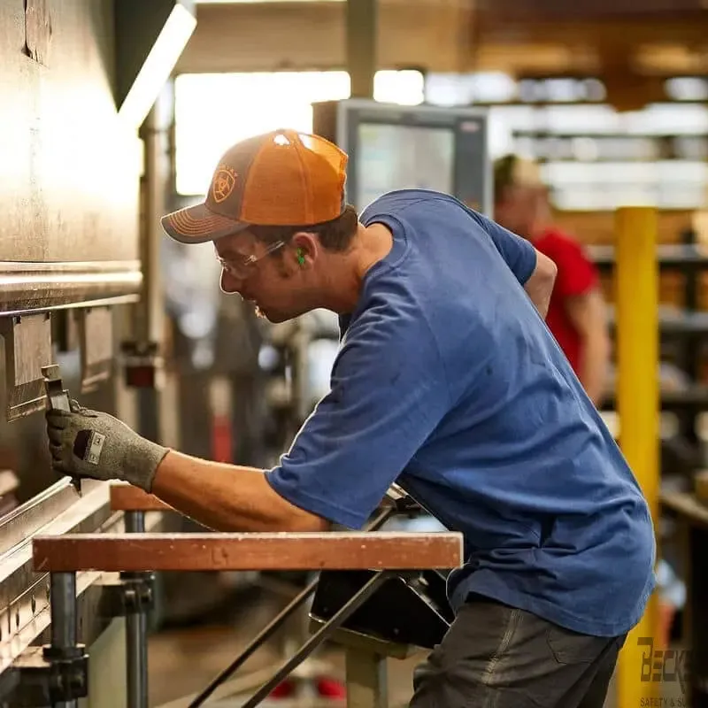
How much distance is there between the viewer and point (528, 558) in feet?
9.48

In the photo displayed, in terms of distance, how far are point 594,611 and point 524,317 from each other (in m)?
0.41

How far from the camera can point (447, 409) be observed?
2792mm

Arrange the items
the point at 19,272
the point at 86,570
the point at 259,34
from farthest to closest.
the point at 259,34 → the point at 19,272 → the point at 86,570

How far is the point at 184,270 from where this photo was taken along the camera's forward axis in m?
10.8

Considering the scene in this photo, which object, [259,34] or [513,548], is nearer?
[513,548]

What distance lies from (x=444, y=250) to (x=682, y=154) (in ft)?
36.2

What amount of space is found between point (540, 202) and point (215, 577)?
3.81m

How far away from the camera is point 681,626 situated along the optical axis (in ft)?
26.6

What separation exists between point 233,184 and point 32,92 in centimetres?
47

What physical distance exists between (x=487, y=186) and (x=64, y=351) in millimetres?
2999

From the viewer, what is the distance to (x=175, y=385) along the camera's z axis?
1000 centimetres

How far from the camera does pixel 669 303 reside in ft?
43.8

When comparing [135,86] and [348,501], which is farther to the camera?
[135,86]

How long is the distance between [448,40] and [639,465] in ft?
23.3

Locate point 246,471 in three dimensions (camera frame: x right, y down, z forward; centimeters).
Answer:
(-14, 15, 282)

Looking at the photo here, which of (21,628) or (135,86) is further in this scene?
(135,86)

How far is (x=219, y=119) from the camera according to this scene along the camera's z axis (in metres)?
9.93

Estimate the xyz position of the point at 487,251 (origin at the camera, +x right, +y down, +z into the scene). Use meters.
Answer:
(0.18, -0.14, 3.02)

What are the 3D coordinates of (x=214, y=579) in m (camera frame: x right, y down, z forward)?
(-0.64, 1.04, 10.07)

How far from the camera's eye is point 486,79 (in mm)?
13641

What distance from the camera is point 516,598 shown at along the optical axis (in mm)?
2902

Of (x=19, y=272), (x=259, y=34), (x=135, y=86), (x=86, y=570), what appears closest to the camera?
(x=86, y=570)
